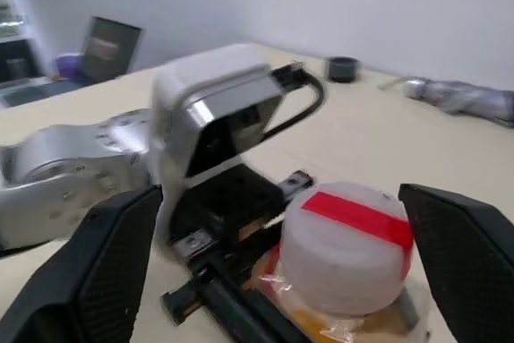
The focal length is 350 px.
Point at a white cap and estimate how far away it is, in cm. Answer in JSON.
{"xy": [346, 247], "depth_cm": 10.7}
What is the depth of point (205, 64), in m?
0.134
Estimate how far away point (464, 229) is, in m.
0.073
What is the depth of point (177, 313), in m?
0.148
